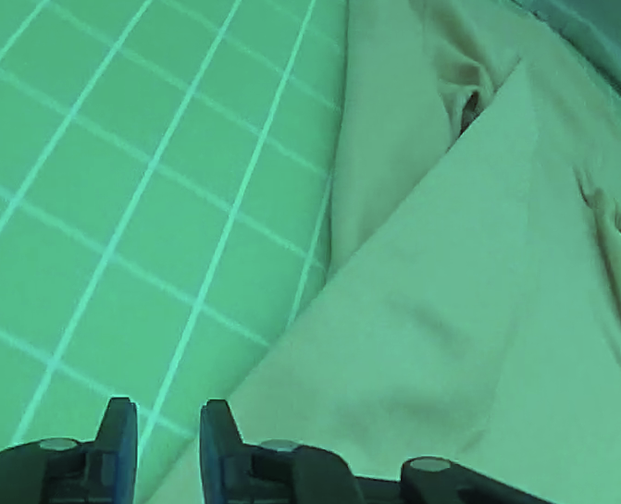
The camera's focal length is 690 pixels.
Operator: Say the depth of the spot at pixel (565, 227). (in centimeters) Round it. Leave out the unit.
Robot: 43
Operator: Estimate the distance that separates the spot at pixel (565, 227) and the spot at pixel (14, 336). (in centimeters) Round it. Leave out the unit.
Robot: 35
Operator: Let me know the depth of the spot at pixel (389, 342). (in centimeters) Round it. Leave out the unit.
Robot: 28
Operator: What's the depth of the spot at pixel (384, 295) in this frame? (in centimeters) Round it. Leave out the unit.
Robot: 28
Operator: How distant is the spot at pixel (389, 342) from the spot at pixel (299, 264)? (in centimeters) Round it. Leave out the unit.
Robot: 5
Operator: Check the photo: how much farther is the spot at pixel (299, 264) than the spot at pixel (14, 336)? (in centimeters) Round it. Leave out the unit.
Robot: 8
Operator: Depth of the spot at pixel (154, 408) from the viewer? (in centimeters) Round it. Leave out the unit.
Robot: 23
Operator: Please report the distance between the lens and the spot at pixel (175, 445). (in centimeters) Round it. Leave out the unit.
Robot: 23
